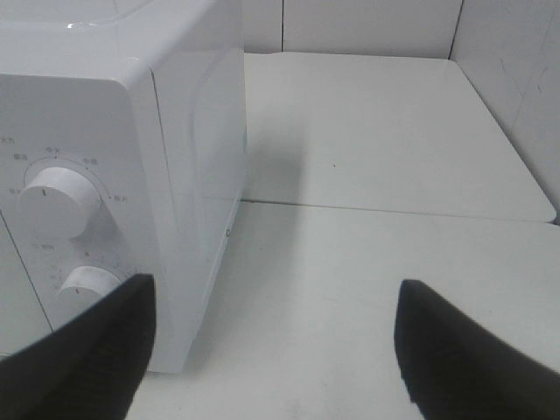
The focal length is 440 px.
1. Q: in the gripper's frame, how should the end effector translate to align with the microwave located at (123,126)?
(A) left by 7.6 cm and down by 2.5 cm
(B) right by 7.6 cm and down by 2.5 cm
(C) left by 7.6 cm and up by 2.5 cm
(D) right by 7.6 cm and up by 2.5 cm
C
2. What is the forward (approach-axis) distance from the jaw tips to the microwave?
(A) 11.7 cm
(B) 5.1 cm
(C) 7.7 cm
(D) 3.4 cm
A
